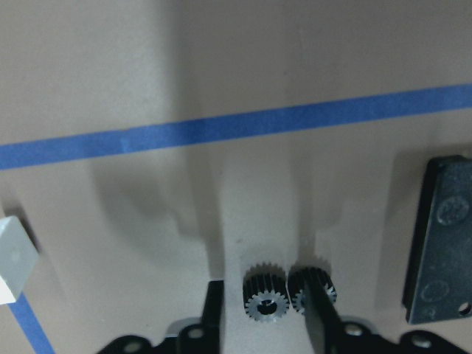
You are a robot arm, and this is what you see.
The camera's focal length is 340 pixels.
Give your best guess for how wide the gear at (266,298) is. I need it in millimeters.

About 20 mm.

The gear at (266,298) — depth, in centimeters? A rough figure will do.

About 16 cm.

